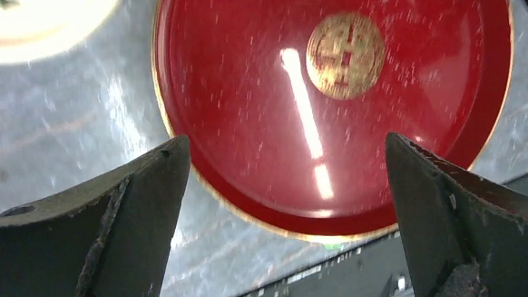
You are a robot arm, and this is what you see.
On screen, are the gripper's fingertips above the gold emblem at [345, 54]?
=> No.
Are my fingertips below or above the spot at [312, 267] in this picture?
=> The fingertips appear above the spot at [312, 267] in the picture.
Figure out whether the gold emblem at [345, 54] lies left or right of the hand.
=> For the gold emblem at [345, 54], it's right.
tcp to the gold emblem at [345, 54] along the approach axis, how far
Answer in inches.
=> Around 5.5 in forward.
